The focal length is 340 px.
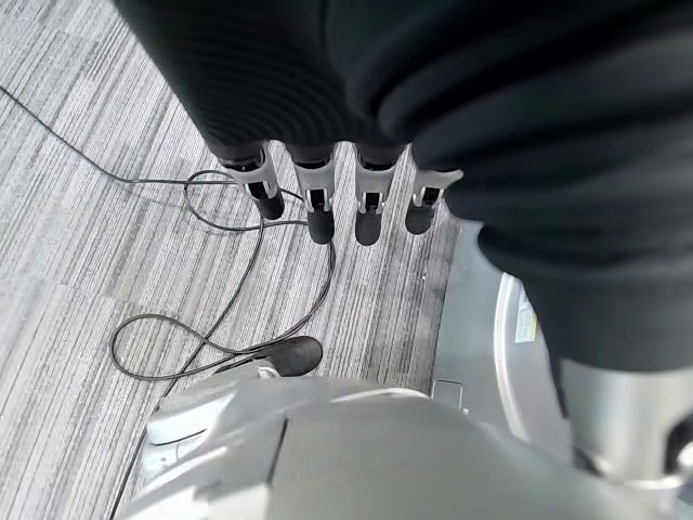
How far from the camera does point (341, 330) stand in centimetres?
58.5

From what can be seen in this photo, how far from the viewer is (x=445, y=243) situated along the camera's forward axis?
665 millimetres

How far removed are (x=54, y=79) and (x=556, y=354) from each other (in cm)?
81.2

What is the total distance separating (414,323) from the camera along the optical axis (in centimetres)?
61.6

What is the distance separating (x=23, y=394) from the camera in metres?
0.46

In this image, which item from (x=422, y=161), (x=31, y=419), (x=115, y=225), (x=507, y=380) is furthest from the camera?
(x=115, y=225)

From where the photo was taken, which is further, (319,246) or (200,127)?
(319,246)

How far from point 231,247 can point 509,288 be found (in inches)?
17.20

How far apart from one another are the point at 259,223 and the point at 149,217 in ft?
0.56

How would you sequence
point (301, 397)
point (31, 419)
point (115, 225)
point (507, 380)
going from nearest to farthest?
point (301, 397) → point (507, 380) → point (31, 419) → point (115, 225)

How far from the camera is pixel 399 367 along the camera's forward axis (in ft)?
1.95

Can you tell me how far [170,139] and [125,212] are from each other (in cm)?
15.1

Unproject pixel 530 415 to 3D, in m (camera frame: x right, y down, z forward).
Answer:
(0.186, 0.143, 0.361)

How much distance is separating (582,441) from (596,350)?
27 millimetres

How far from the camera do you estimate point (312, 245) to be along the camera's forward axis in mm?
605

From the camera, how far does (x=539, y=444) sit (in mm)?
340

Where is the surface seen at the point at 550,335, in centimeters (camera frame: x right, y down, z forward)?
(3.9, 1.1, 6.8)

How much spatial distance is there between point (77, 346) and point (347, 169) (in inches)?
20.54

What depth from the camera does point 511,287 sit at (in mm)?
438

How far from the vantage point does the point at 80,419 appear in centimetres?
47.1

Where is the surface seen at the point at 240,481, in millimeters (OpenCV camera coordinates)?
(-26, 46, 78)

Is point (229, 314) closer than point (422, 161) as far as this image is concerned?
No

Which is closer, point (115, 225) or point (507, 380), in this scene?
point (507, 380)
